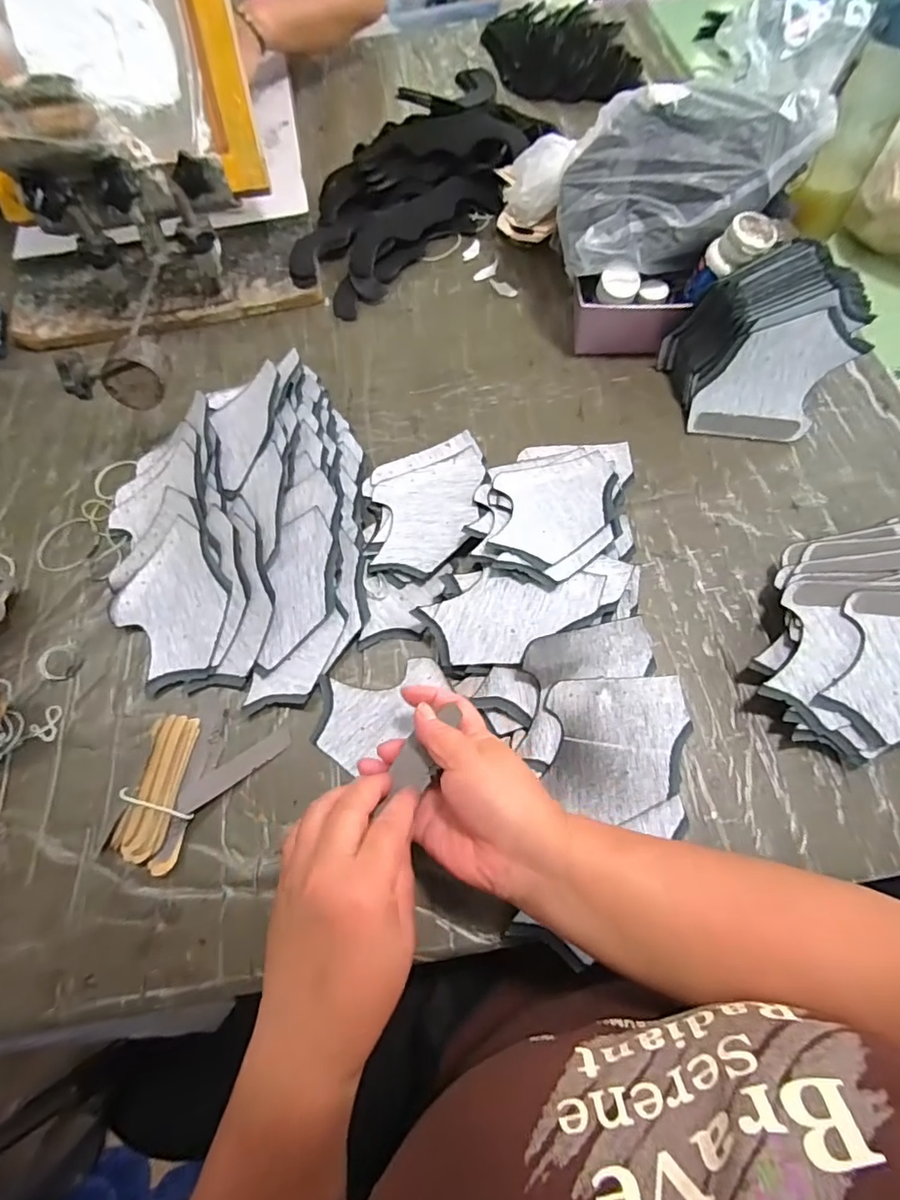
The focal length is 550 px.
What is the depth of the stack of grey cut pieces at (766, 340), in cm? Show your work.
Edge pixels: (839, 265), (690, 434)
Physical size ≈ 20.1 cm
Size in the image = √((839 - 690)² + (434 - 265)²) = 225 px
Depth = focal length · physical size / size in the image = 550 · 20.1 / 225 = 49.1 cm
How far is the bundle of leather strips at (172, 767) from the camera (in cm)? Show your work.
Edge pixels: (210, 688), (135, 864)
Physical size ≈ 13.9 cm
Size in the image = √((210 - 135)² + (864 - 688)²) = 191 px
Depth = focal length · physical size / size in the image = 550 · 13.9 / 191 = 40.0 cm
